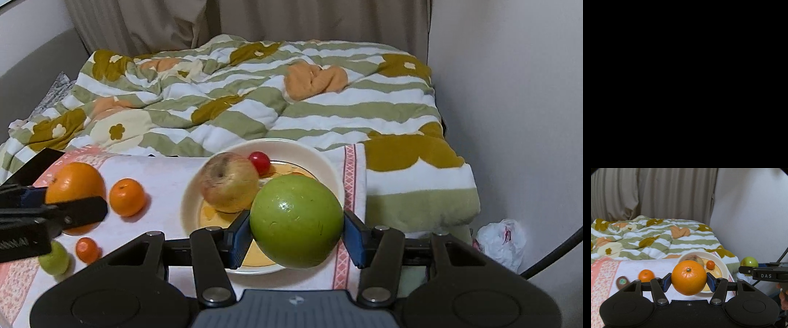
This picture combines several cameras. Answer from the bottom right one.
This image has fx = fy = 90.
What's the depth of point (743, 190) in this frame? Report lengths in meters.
0.622m.

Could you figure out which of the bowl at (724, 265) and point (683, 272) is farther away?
The bowl at (724, 265).

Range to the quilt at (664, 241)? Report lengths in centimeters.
74.1cm.

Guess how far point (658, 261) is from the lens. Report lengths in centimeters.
37.6cm.

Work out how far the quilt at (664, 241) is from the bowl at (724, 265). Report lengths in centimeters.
53.7cm.

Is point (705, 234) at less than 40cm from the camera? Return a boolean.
False

